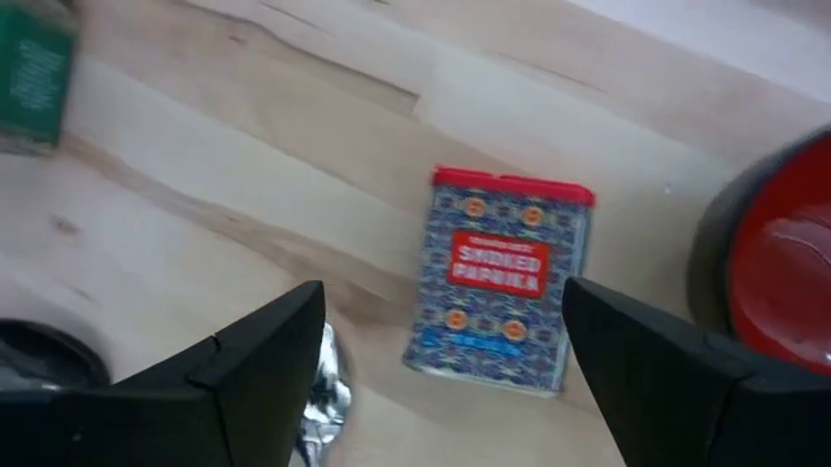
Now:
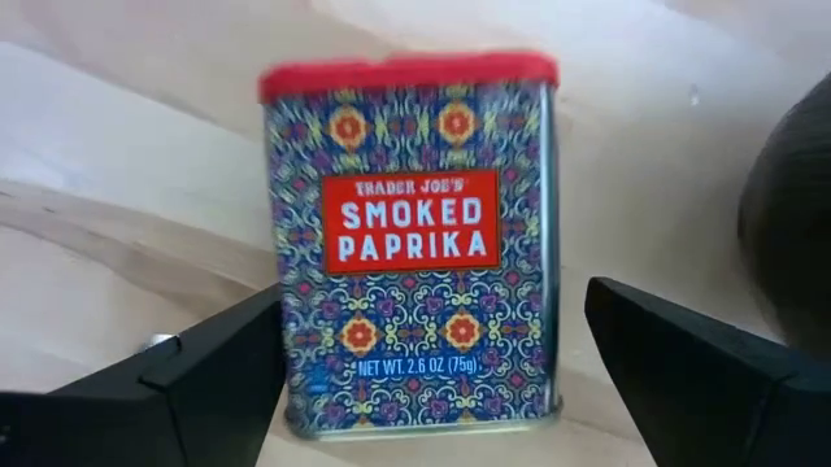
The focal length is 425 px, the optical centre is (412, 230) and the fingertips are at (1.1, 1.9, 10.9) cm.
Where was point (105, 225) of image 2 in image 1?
[290, 243]
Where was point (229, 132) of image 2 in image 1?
[388, 206]
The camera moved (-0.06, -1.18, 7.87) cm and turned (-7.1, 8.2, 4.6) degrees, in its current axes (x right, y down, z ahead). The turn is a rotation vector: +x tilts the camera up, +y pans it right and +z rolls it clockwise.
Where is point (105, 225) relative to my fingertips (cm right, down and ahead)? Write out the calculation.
Same point in image 1: (290, 243)
Lens distortion: small
With the camera's turn undone = (290, 243) rotated by (7.1, -8.2, -4.6) degrees = (220, 202)
Disparity in x = 220 - 105 = 115 px
Pixels from centre = 220 - 412 = -192 px
Depth = (focal length * move right - pixels from centre * move ahead) / disparity = (425 * (-0.06) - (-192) * 7.87) / 115 = (-25.5 - (-1511.04)) / 115 = 1485.54 / 115 = 12.9 cm
Right of the camera = (x - centre x) * depth / focal length = (105 - 412) * 12.9 / 425 = -9.3 cm
Down from the camera = (y - centre y) * depth / focal length = (225 - 230) * 12.9 / 425 = -0.2 cm
From the fingertips = (right, down, depth) - fingertips = (-9.3, -0.2, 12.9) - (1.1, 1.9, 10.9) = (-10.4, -2.1, 2.0) cm
If I closed now, would that point be between the fingertips? no
